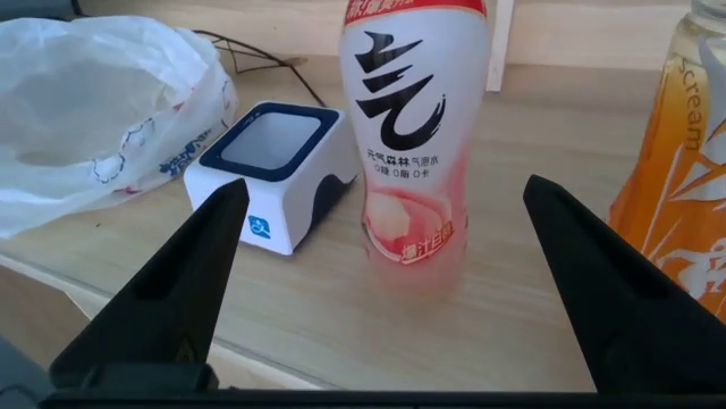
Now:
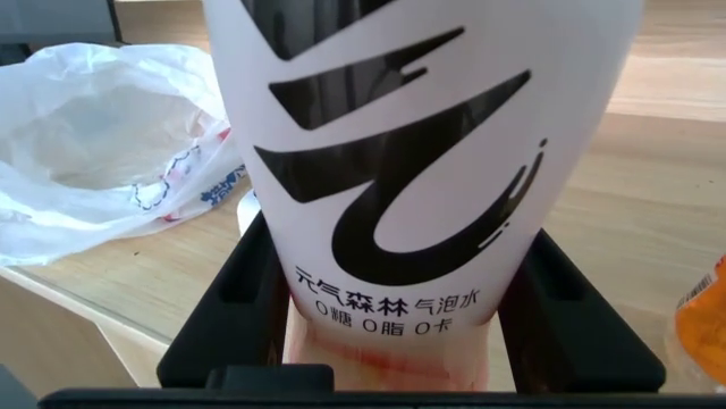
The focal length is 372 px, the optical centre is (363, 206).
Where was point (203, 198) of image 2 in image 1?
[162, 169]
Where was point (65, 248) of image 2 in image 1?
[25, 222]
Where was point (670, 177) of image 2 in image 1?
[616, 129]
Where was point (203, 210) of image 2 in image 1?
[163, 181]
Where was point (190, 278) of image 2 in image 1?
[147, 246]
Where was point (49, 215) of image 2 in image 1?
[9, 192]
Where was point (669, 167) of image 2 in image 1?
[617, 119]
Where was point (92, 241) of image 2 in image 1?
[52, 215]
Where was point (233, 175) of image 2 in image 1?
[191, 146]
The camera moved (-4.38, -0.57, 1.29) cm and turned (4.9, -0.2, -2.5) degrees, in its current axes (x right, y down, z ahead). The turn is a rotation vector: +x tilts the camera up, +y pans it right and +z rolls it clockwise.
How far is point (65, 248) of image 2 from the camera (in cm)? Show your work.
Same point in image 1: (25, 222)
Lens distortion: small
With the camera's turn undone = (25, 222) rotated by (-4.9, 0.2, 2.5) degrees = (24, 239)
Parallax in x = 24 - 65 = -41 px
Pixels from centre = 24 - 363 = -339 px
Depth = (focal length · move right - pixels from centre · move ahead) / parallax = (372 · (-4.38) - (-339) · 1.29) / (-41) = (-1629.36 - (-437.31)) / (-41) = -1192.05 / (-41) = 29.1 cm
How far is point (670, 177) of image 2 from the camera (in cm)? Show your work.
Same point in image 1: (616, 129)
Lens distortion: small
With the camera's turn undone = (616, 129) rotated by (-4.9, 0.2, 2.5) degrees = (617, 172)
Parallax in x = 617 - 670 = -53 px
Pixels from centre = 617 - 363 = 254 px
Depth = (focal length · move right - pixels from centre · move ahead) / parallax = (372 · (-4.38) - 254 · 1.29) / (-53) = (-1629.36 - 327.66) / (-53) = -1957.02 / (-53) = 36.9 cm
